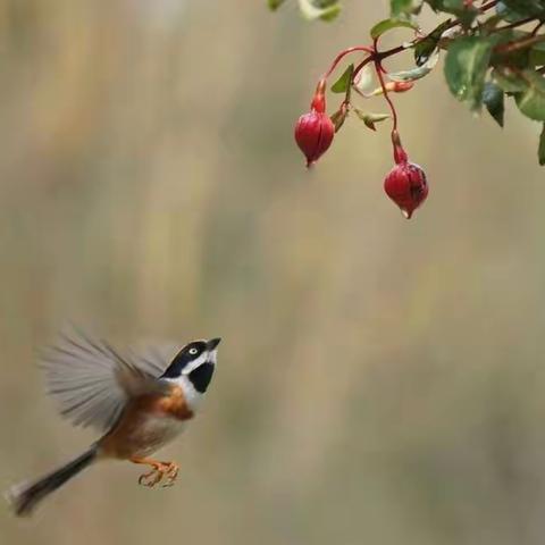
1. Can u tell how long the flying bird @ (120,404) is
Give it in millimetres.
102
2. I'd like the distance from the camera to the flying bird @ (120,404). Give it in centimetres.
65.4
